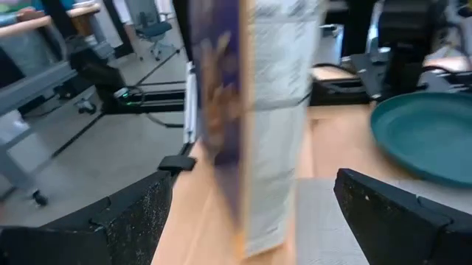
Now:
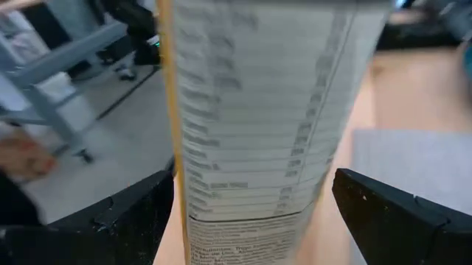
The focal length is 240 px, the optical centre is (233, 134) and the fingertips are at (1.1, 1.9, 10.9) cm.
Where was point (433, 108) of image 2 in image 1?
[354, 160]
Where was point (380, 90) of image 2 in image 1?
[317, 140]
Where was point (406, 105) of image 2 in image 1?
[335, 156]
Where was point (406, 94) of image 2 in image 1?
[335, 146]
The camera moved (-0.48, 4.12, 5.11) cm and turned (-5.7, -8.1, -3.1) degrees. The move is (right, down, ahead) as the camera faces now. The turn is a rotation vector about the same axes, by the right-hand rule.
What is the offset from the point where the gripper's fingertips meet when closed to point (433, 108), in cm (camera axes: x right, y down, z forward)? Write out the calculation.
Same point in image 1: (354, 160)
Lens distortion: small
With the camera's turn undone = (354, 160) rotated by (5.7, 8.1, 3.1) degrees = (398, 145)
Disparity in y = 145 - 108 = 37 px
Pixels from centre = 145 - 134 = 11 px
Depth = (focal length * move down - pixels from centre * move ahead) / disparity = (240 * 4.12 - 11 * 5.11) / 37 = (988.8 - 56.21) / 37 = 932.59 / 37 = 25.2 cm
Right of the camera: about 21.3 cm
Down from the camera: about -2.7 cm
From the fingertips = (right, down, depth) - fingertips = (21.3, -2.7, 25.2) - (1.1, 1.9, 10.9) = (20.2, -4.6, 14.3) cm
If I closed now, would that point be between the fingertips? no
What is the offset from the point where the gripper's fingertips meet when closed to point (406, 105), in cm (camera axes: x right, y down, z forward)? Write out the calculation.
Same point in image 1: (335, 156)
Lens distortion: small
With the camera's turn undone = (335, 156) rotated by (5.7, 8.1, 3.1) degrees = (376, 140)
Disparity in y = 140 - 105 = 35 px
Pixels from centre = 140 - 134 = 6 px
Depth = (focal length * move down - pixels from centre * move ahead) / disparity = (240 * 4.12 - 6 * 5.11) / 35 = (988.8 - 30.66) / 35 = 958.14 / 35 = 27.4 cm
Right of the camera: about 20.0 cm
Down from the camera: about -3.3 cm
From the fingertips = (right, down, depth) - fingertips = (20.0, -3.3, 27.4) - (1.1, 1.9, 10.9) = (18.9, -5.2, 16.5) cm
If I closed now, would that point be between the fingertips? no
